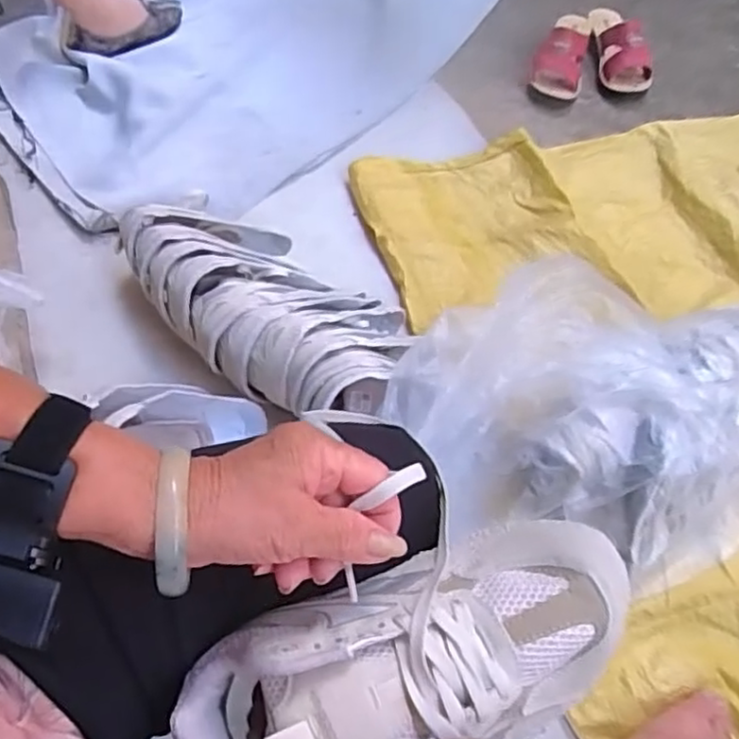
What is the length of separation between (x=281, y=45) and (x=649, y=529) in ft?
3.404

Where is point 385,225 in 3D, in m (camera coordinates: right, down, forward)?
(0.018, -0.210, 1.017)

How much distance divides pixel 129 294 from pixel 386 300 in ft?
1.227

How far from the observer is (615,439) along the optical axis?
28.38 inches

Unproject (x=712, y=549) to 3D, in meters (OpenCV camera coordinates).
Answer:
(0.369, 0.198, 0.793)

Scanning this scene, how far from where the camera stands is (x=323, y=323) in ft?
2.605

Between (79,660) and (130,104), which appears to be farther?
(130,104)

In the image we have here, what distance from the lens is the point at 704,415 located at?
28.31 inches

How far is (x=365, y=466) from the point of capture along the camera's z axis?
316 millimetres

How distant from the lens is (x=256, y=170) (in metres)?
1.082

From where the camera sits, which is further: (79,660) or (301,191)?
(301,191)

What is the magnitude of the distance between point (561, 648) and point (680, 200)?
0.953 meters

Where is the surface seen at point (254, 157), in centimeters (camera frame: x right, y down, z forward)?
(-19.0, -34.4, 110.5)

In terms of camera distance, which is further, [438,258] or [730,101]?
[730,101]

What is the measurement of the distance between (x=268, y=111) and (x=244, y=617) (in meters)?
1.015

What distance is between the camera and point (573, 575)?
0.351 meters

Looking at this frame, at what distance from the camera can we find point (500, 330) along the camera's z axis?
0.728m

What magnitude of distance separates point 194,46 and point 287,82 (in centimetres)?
18.9

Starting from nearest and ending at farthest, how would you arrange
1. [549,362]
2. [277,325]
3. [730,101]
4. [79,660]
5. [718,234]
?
[79,660]
[549,362]
[277,325]
[718,234]
[730,101]

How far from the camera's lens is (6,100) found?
1.147 m

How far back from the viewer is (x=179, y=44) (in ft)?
4.063

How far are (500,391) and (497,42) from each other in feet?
3.029

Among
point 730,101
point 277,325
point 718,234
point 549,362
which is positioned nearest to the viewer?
point 549,362
